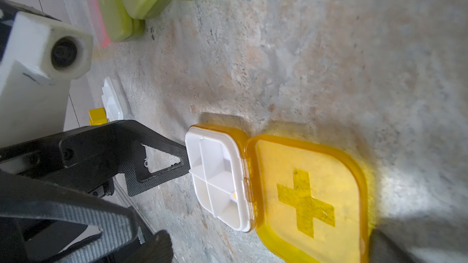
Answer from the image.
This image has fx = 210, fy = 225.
Is the lid at column 144, row 1 right of the gripper or left of it?
Answer: Left.
Please estimate how far the lid at column 144, row 1 lies ahead of the gripper tips along its pointing axis. A rough figure will do.
Answer: 5 inches.
